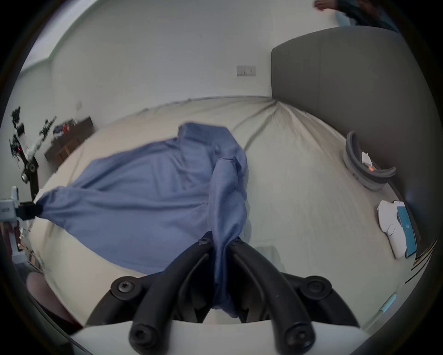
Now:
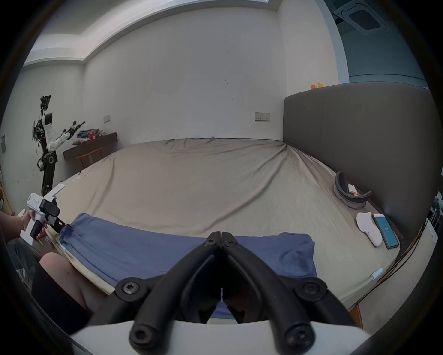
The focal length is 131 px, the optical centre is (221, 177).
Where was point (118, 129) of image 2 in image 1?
[90, 113]
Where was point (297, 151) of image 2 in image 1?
[290, 107]
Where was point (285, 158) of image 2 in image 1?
[273, 114]
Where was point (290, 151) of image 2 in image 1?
[280, 106]
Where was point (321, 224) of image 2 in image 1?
[328, 225]
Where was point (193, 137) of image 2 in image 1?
[167, 103]
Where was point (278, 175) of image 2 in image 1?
[261, 135]
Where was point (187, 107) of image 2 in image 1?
[157, 72]
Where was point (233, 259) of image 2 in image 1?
on the gripper
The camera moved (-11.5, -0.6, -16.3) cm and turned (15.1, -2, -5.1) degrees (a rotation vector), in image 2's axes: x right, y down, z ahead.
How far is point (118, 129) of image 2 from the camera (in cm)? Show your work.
Match in image 1: (90, 113)
Lens distortion: too large to triangulate
Depth ≈ 142.2 cm
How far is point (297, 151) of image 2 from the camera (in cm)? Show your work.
Match in image 1: (290, 107)
Lens distortion: too large to triangulate
Depth ≈ 91.5 cm
